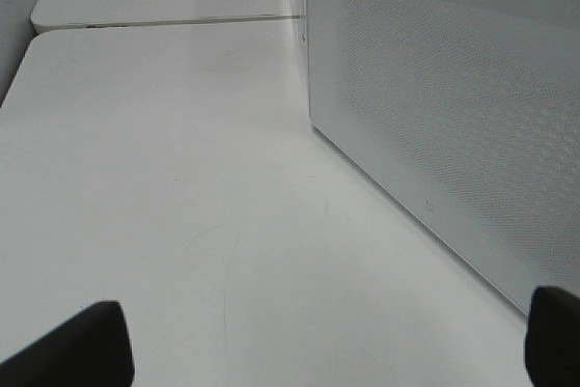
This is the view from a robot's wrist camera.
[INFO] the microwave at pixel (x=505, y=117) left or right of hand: right
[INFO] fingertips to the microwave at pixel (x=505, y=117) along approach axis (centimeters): 22
